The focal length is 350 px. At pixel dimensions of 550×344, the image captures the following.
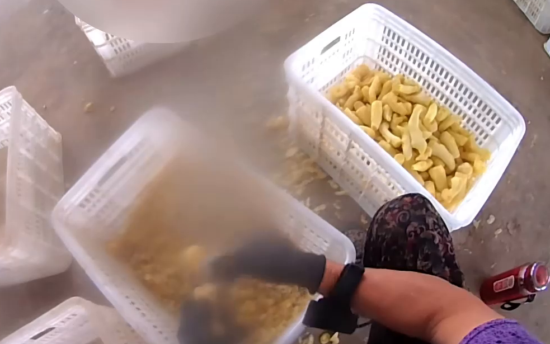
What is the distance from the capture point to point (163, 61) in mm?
1078

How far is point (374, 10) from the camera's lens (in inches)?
31.16

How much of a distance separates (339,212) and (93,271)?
61.6 centimetres

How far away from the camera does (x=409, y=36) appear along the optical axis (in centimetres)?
77.8

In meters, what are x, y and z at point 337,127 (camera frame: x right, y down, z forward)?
(0.136, -0.094, 0.731)

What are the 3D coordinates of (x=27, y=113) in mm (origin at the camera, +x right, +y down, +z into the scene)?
(-674, -152, 759)

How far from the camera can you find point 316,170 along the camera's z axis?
89.3 centimetres

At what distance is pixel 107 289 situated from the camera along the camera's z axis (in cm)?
54.4

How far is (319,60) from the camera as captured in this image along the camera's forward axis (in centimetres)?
79.9

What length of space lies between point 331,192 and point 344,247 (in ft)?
1.09

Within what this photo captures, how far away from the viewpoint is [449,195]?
2.418ft

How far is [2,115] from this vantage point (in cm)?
81.9

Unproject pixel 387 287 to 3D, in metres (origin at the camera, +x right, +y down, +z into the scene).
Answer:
(0.138, 0.138, 0.382)

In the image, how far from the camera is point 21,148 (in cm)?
72.8
